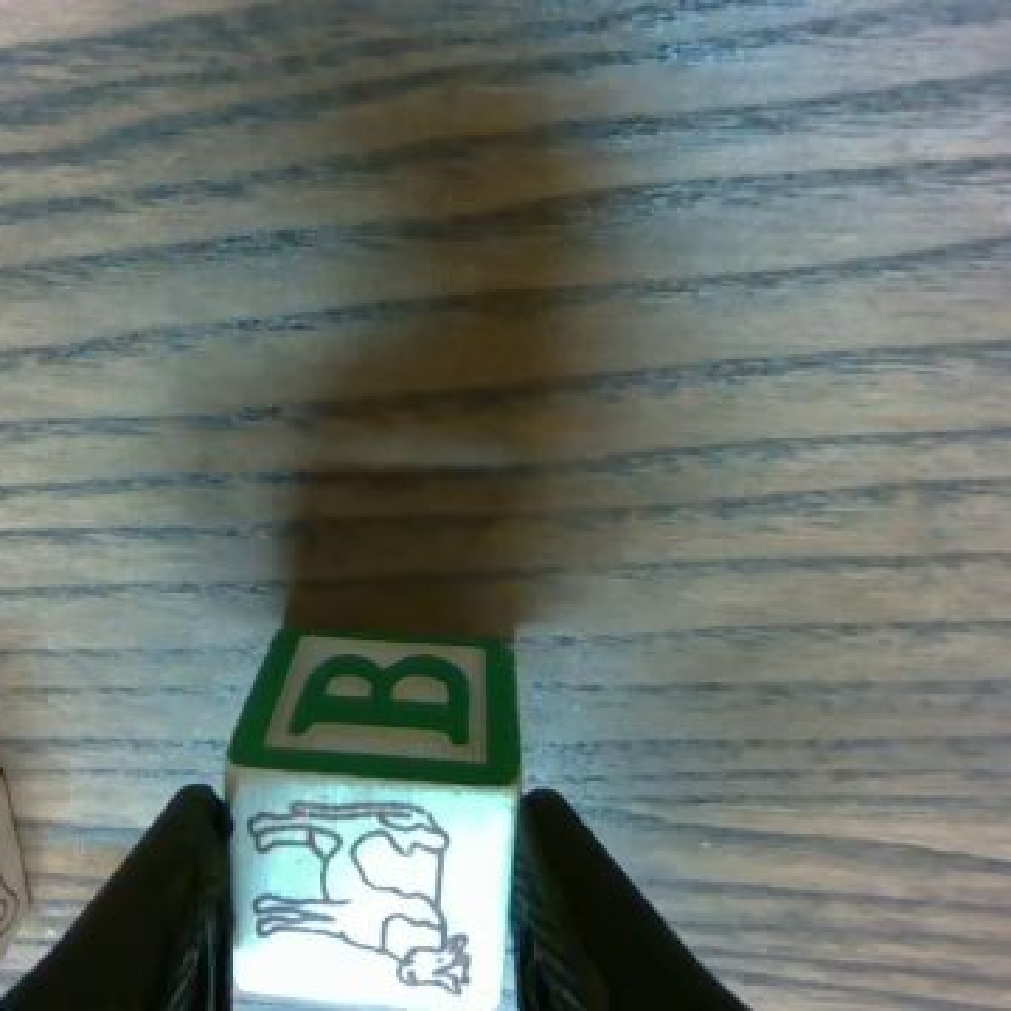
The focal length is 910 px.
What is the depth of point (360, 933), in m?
0.09
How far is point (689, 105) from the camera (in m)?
0.09
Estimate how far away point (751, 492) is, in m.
0.11
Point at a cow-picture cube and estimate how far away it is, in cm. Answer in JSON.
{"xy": [372, 759], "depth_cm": 8.7}
